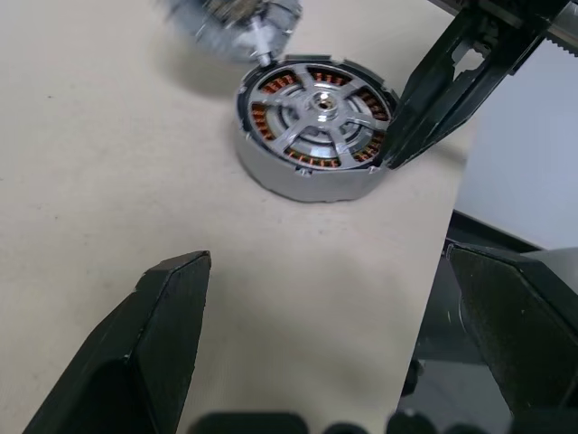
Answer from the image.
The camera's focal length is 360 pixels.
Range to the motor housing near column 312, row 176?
about 16.7 centimetres
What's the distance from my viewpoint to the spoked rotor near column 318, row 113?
about 18.1 centimetres
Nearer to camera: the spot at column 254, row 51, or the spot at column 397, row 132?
the spot at column 397, row 132
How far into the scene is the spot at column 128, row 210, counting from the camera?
about 16.9 centimetres
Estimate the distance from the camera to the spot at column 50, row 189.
about 17.1 centimetres
